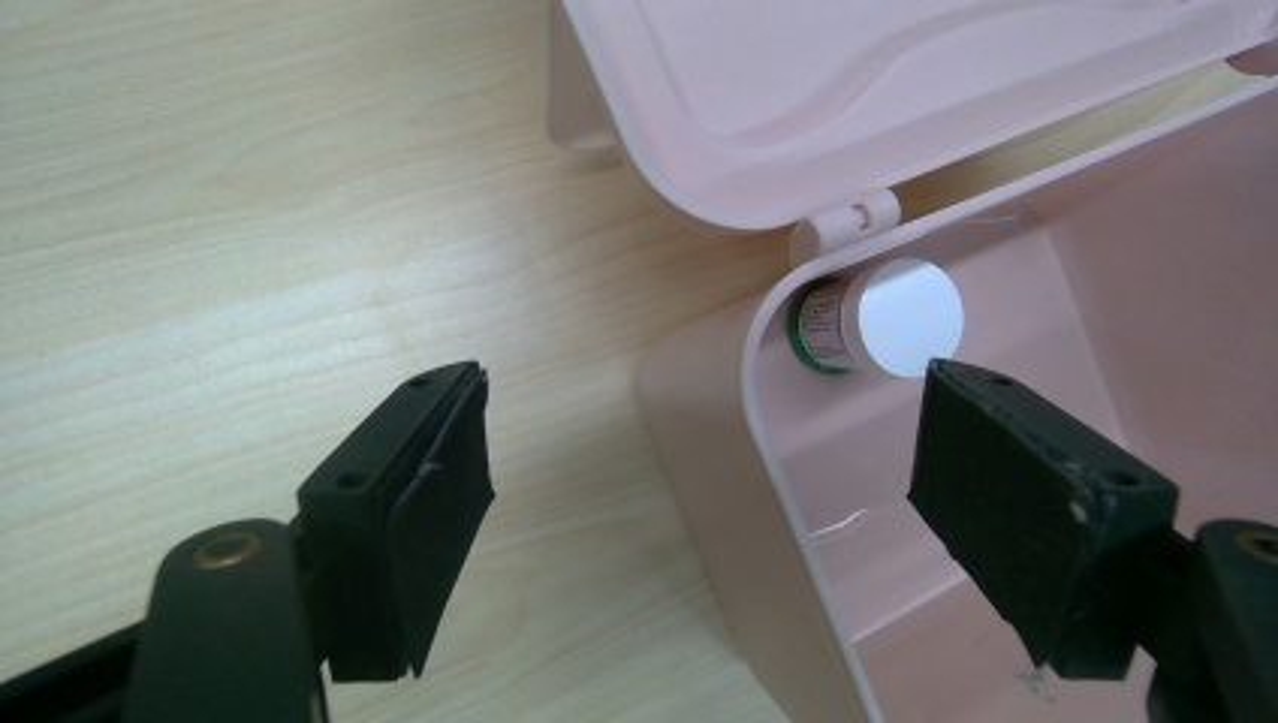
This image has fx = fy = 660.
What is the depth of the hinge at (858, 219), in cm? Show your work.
True size ≈ 2.2 cm
Endpoints: (791, 245), (895, 205)
Size in pixels = √((895 - 791)² + (245 - 205)²) = 111 px
Distance = focal length × true size / size in pixels = 660 × 2.2 / 111 = 13.1 cm
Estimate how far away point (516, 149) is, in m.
0.24
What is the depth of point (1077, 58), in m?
0.17
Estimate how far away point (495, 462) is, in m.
0.24
